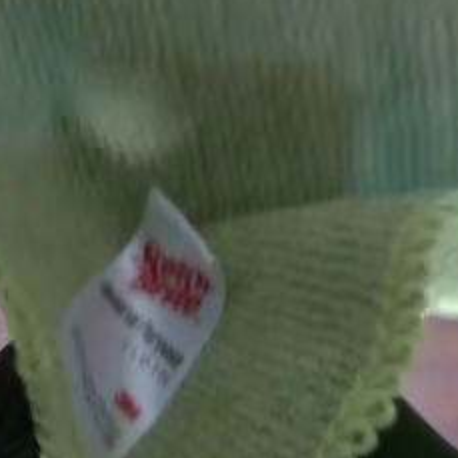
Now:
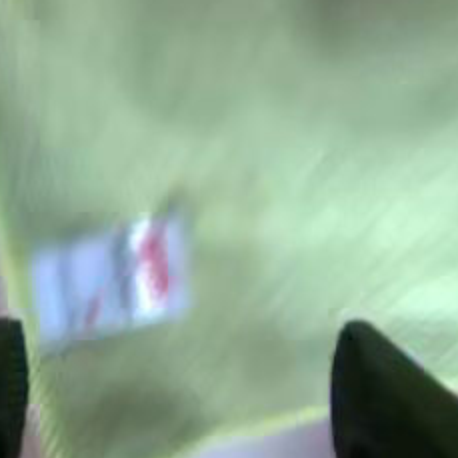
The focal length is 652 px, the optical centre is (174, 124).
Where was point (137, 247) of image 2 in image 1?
moved
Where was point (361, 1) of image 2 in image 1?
out of view
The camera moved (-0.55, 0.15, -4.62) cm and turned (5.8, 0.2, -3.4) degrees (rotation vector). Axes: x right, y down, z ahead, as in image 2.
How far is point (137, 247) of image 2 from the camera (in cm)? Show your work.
Match in image 1: it moved, so can't triangulate
Depth ≈ 15.2 cm
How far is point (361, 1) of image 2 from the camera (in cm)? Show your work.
Match in image 1: out of view, so can't triangulate
Depth ≈ 13.0 cm
